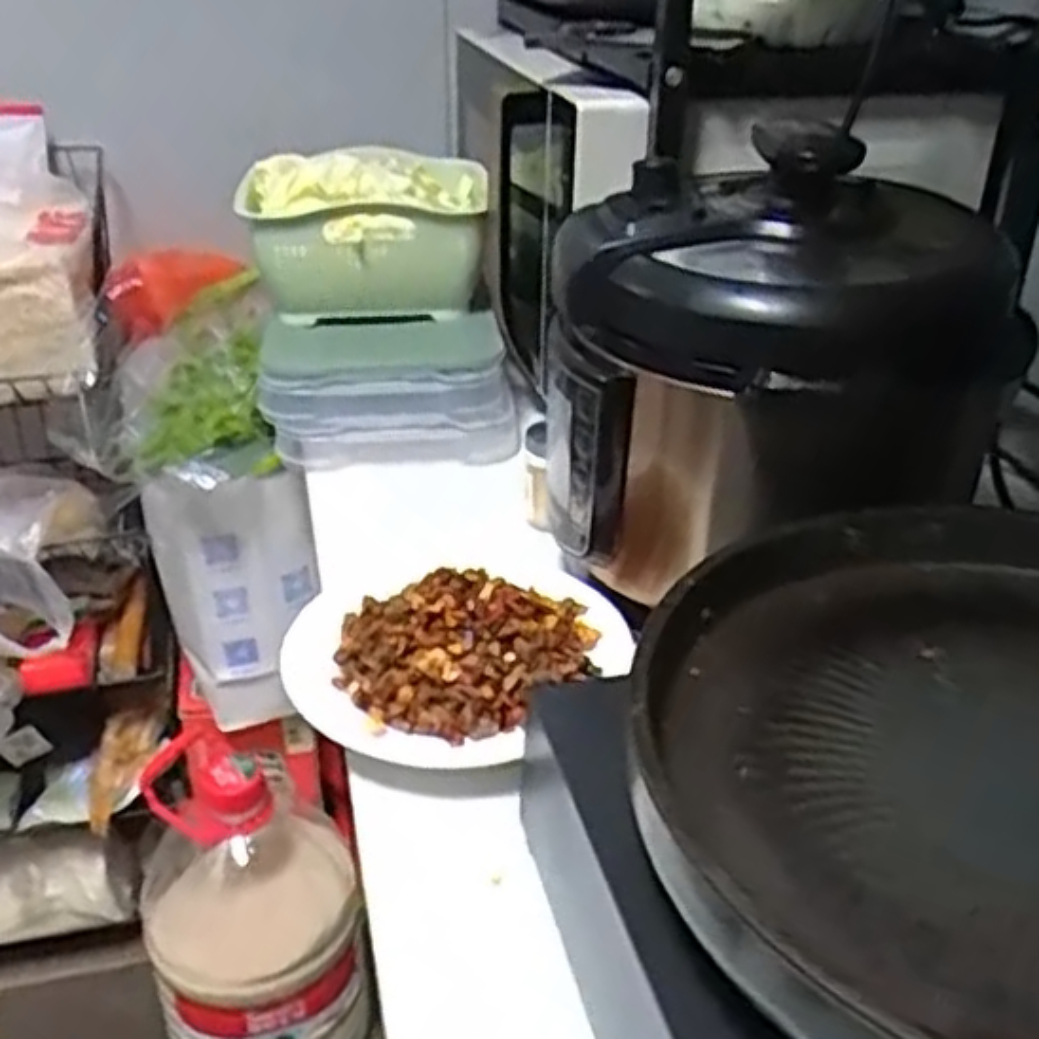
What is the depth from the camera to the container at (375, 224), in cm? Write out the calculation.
Opposite edges: (233, 208), (488, 208)
Real size across the line of sight ~ 23.7 cm
Size in the image = 488 - 233 = 255 px
Focal length ~ 1110 px
Distance = focal length * real size / size in the image = 1110 * 23.7 / 255 = 103.2 cm
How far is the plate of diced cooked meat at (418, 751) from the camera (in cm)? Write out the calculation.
Opposite edges: (279, 663), (632, 663)
Real size across the line of sight ~ 21.2 cm
Size in the image = 632 - 279 = 353 px
Distance = focal length * real size / size in the image = 1110 * 21.2 / 353 = 66.7 cm
